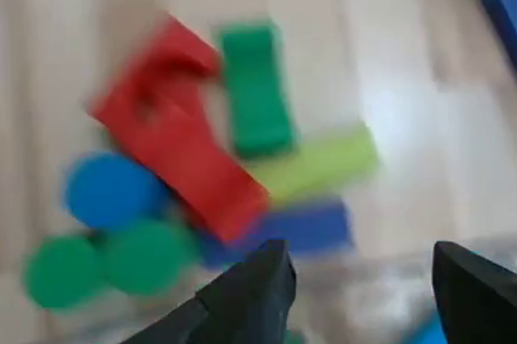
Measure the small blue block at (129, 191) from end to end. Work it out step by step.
Actual span ≈ 4.1 cm
Edges: (65, 191), (165, 191)
Apparent span = 165 - 65 = 100 px
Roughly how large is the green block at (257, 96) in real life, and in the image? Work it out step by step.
Actual span ≈ 6.3 cm
Edges: (246, 24), (266, 155)
Apparent span = sqrt((266 - 246)^2 + (155 - 24)^2) = 133 px
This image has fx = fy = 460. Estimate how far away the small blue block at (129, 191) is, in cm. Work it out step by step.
Distance = focal length * actual span / apparent span = 460 * 4.1 / 100 = 18.9 cm
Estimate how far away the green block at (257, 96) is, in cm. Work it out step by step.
Distance = focal length * actual span / apparent span = 460 * 6.3 / 133 = 21.8 cm
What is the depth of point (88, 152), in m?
0.233
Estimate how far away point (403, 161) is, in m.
0.249
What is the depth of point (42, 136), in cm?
23.1
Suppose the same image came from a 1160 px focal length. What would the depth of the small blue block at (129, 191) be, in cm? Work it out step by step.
Distance = focal length * actual span / apparent span = 1160 * 4.1 / 100 = 47.6 cm
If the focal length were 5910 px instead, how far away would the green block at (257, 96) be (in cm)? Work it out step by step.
Distance = focal length * actual span / apparent span = 5910 * 6.3 / 133 = 279.9 cm
